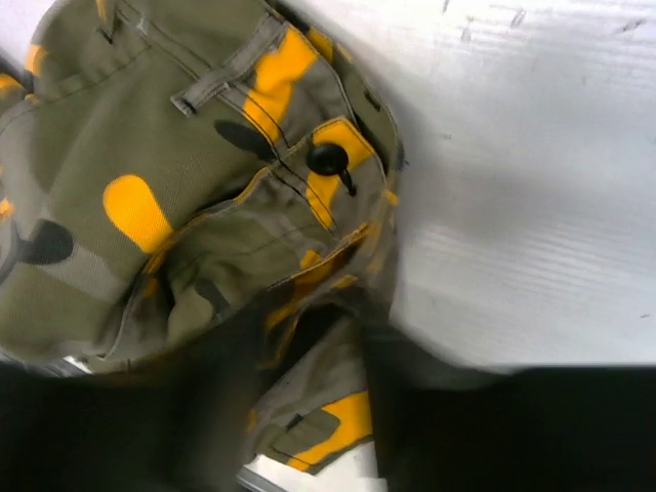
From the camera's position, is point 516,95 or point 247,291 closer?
point 516,95

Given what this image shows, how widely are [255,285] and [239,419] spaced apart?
12.6 centimetres

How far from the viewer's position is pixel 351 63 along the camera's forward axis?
0.537ft

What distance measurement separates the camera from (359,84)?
0.534 ft

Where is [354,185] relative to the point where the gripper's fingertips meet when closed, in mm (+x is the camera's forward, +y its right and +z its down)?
(36, 18, -47)

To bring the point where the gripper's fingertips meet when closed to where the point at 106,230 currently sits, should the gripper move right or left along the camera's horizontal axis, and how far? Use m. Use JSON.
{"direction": "left", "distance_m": 0.077}

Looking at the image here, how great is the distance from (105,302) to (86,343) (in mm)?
36

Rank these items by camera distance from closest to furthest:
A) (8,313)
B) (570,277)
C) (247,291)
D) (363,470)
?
1. (8,313)
2. (570,277)
3. (247,291)
4. (363,470)

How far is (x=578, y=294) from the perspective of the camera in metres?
0.175

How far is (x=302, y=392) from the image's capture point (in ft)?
0.654

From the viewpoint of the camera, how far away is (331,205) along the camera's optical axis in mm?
195

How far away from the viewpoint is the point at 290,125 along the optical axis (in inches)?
6.65

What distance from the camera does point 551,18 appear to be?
0.142 m

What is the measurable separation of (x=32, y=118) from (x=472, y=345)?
23.3 centimetres

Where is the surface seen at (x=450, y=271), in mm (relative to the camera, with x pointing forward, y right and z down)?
(197, 60, 9)

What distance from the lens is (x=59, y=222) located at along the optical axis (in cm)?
14.7

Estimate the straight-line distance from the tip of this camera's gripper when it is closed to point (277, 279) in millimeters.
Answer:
74

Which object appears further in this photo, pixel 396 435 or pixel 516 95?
pixel 516 95

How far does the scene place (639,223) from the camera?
0.507 feet

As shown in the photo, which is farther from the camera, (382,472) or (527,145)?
(527,145)

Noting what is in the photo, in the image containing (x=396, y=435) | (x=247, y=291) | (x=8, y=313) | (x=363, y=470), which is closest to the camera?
(x=396, y=435)

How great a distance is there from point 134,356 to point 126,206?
10.4 cm

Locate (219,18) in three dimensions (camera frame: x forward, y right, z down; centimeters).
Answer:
(17.1, -4.7, -10.0)

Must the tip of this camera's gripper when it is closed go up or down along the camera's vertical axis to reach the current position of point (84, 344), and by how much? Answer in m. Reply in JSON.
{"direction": "down", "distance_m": 0.027}

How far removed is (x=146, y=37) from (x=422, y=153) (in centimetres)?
13.5

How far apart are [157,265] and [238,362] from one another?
12.5 centimetres

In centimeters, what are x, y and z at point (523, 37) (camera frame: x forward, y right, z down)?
(14.8, 7.2, -8.0)
